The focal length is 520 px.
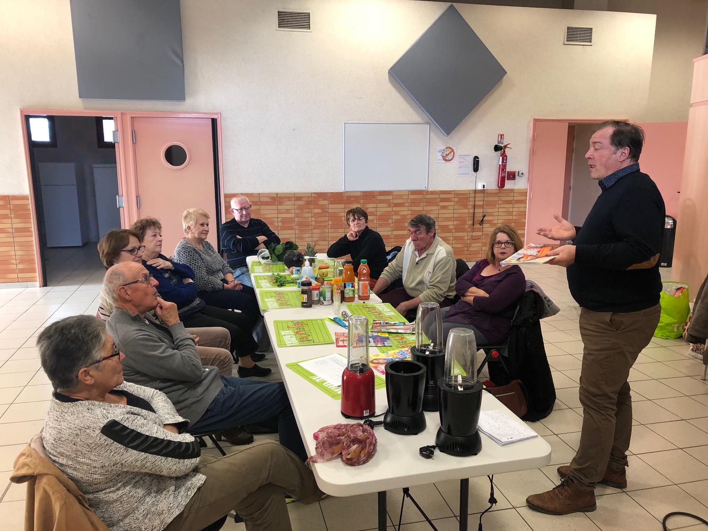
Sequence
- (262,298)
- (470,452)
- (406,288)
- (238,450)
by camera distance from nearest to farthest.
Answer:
(470,452)
(238,450)
(262,298)
(406,288)

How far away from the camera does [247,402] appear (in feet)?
8.09

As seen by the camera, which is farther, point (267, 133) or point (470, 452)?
point (267, 133)

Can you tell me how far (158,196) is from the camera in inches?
283

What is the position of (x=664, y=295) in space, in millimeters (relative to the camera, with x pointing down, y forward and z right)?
(280, 4875, 2898)

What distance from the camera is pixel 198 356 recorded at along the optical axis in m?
2.50

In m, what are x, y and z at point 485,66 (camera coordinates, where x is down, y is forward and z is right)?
(-2.91, 7.68, 1.93)

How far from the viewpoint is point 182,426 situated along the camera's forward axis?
1956 mm

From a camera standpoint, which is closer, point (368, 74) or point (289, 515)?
point (289, 515)

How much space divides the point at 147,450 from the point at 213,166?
6161 millimetres

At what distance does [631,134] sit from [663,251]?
21.7ft

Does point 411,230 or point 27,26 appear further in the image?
point 27,26

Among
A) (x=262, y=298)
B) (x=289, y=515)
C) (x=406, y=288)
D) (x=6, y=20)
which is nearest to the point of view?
(x=289, y=515)

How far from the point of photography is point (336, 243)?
518 cm

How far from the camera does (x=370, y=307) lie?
326cm

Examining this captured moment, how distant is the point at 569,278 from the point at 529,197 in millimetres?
6114

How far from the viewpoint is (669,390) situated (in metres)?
3.84

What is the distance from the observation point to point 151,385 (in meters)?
2.27

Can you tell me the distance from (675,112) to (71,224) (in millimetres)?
11176

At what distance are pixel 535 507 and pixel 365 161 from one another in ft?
19.1

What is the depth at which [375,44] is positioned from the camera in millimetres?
7352

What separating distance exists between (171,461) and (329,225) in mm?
6137

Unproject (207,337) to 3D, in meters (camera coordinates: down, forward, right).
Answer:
(0.47, 3.40, -0.95)
